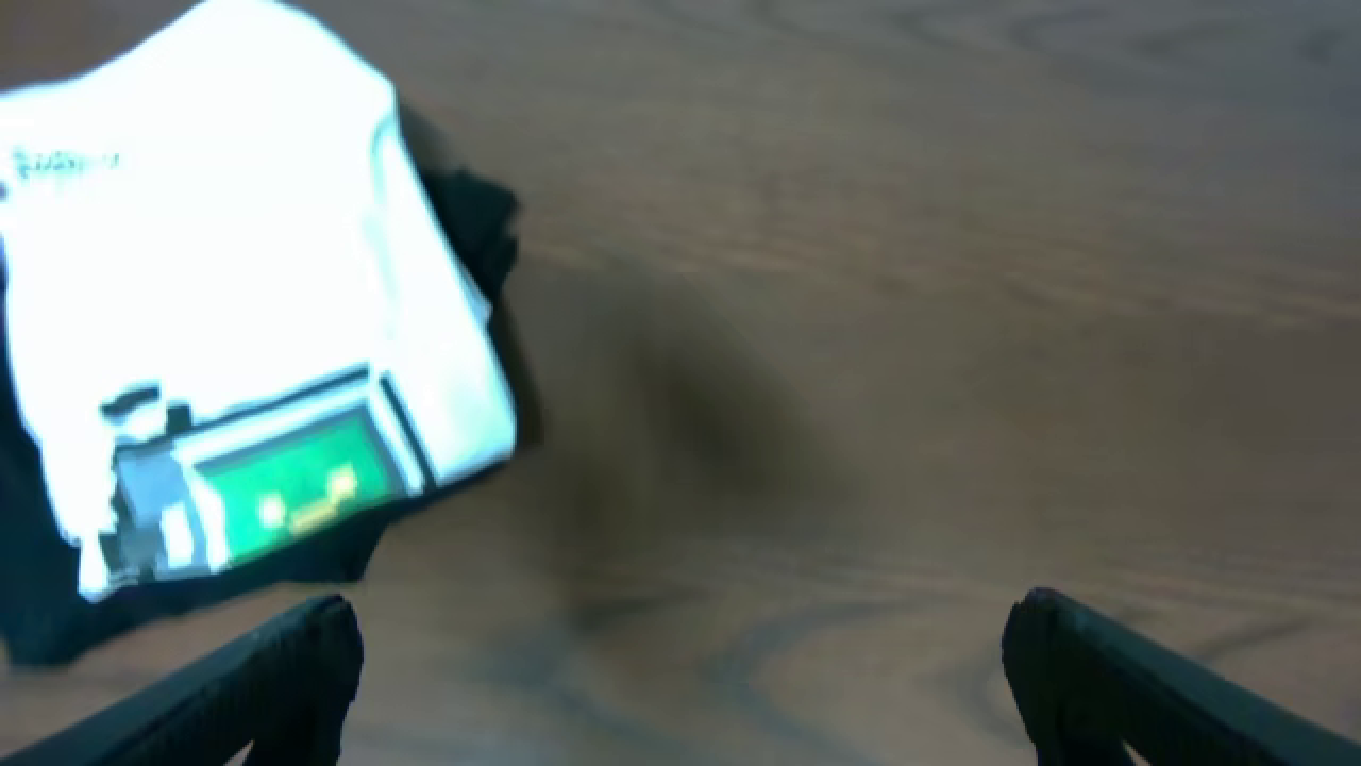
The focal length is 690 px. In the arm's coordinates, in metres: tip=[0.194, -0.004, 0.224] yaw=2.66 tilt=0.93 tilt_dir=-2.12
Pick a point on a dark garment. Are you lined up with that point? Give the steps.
Dark garment: at (54, 624)
Spot straight below the gripper: (634, 699)
Gap right in the picture: about -0.248 m
Gap up in the picture: about 0.025 m
Picture right, in the arm's axes = (cos(yaw), sin(yaw)) = (cos(2.66), sin(2.66)) = (-0.886, 0.463)
Picture up, in the arm's axes = (-sin(yaw), cos(yaw)) = (-0.463, -0.886)
Move = gap right * picture right + gap up * picture up = -0.248 * (-0.886, 0.463) + 0.025 * (-0.463, -0.886) = (0.208, -0.137) m
Goal = tip + move = (0.194, -0.004) + (0.208, -0.137) = (0.402, -0.141) m
Distance to move = sqrt(0.208^2 + (-0.137)^2) = 0.249 m
Lined up (within 0.02 m)? 0.249 >= 0.02, so no
